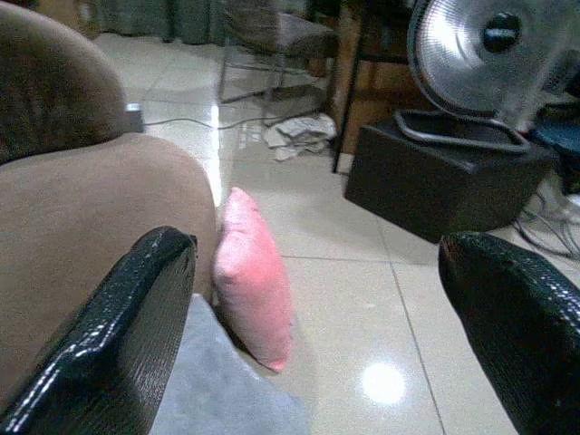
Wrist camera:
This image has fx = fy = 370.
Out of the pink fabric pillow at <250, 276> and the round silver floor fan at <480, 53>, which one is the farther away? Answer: round silver floor fan
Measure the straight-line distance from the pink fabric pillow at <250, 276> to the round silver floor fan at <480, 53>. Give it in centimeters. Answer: 87.3
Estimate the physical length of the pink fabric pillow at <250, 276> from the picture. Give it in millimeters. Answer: 401
